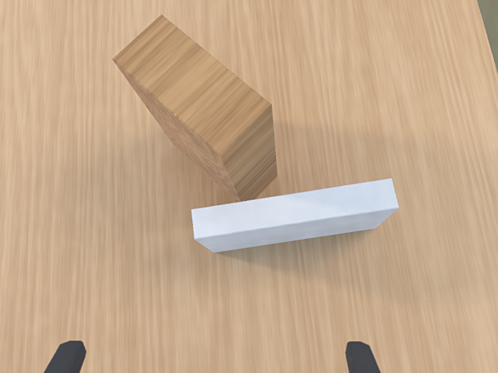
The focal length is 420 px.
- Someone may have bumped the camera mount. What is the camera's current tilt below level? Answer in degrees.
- 74°
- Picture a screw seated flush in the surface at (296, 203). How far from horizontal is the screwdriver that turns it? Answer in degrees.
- 90°
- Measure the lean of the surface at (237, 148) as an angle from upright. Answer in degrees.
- 0°
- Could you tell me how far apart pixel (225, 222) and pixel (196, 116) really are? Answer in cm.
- 9.1cm
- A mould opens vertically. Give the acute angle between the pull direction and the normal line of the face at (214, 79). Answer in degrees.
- 0°
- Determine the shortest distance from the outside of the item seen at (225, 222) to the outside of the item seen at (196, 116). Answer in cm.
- 1.3cm
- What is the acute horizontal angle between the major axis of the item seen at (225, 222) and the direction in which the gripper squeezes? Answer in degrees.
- 8°
